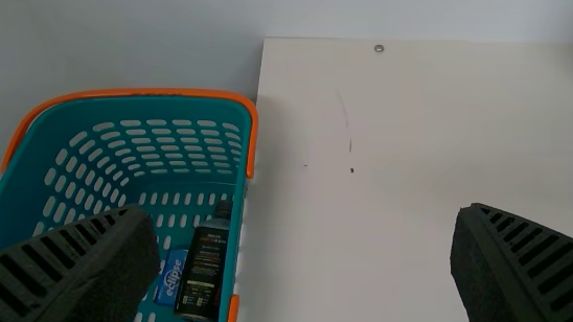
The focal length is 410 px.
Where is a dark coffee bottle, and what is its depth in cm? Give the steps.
Position in the image: (203, 271)
Edge pixels: (195, 319), (208, 219)
Apparent size = sqrt((208 - 195)^2 + (319 - 219)^2) = 101 px
Actual size ≈ 13.0 cm
Depth = focal length * actual size / apparent size = 410 * 13.0 / 101 = 52.8 cm
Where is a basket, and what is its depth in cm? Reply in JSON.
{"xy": [248, 150], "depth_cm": 44.2}
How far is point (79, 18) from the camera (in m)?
0.575
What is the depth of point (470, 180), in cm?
50.0
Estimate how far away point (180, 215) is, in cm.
62.5
